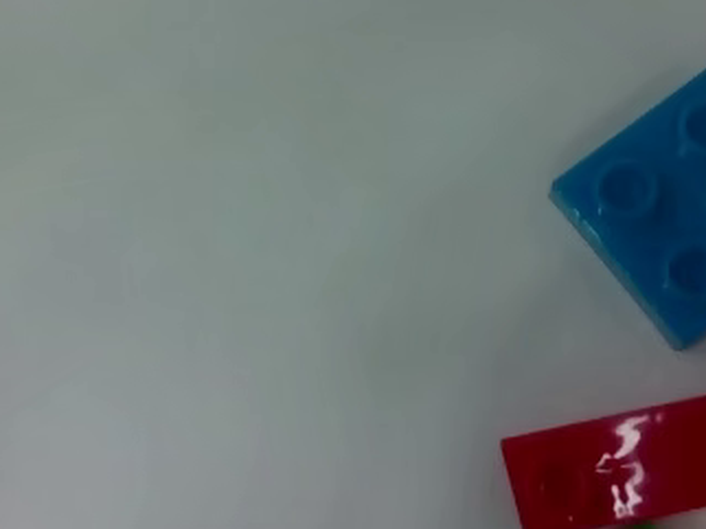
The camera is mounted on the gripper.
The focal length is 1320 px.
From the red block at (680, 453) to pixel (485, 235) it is 1.8 inches.
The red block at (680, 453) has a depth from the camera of 8.0 inches.
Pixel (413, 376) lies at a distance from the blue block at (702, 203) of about 2.1 inches.
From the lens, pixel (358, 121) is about 8.9 inches away.
